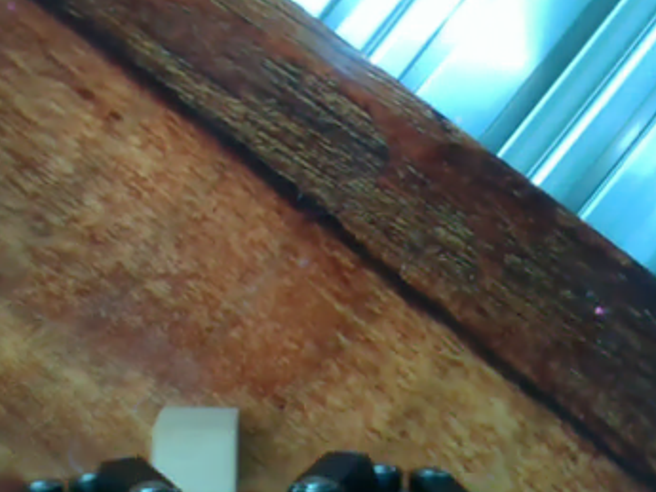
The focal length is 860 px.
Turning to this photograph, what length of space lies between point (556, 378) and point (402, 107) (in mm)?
121

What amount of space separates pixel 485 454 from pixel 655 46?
0.172m

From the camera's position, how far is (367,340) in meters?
0.340

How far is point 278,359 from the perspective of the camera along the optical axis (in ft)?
1.108

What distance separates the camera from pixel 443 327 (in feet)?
1.121

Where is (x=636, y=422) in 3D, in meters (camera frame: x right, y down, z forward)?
(0.118, 0.068, 0.347)

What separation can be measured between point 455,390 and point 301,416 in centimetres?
6.1

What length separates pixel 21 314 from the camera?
33.1 cm

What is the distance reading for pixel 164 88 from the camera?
1.092 feet

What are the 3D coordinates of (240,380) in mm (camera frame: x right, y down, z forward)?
(-34, 53, 337)

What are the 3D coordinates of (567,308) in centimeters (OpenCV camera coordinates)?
(9.2, 2.4, 34.5)

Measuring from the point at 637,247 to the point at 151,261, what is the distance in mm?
189

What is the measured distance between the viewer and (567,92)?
0.344 meters

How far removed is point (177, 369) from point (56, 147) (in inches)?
3.94

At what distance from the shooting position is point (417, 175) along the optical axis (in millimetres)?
340

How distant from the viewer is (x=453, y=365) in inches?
13.46

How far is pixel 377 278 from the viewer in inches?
13.37

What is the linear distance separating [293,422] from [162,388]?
5.3 centimetres
